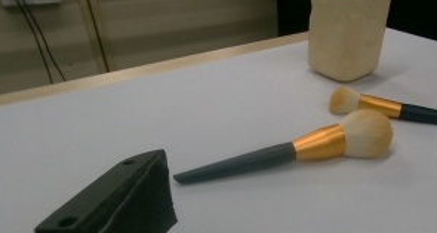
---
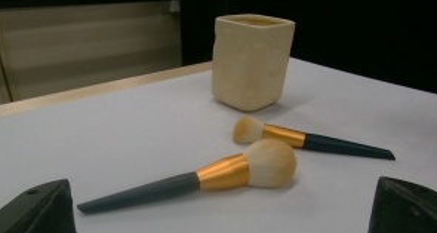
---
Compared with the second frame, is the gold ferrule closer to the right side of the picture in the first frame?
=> yes
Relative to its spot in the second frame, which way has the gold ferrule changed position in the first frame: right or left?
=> right
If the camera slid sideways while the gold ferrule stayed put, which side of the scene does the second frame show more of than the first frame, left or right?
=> right
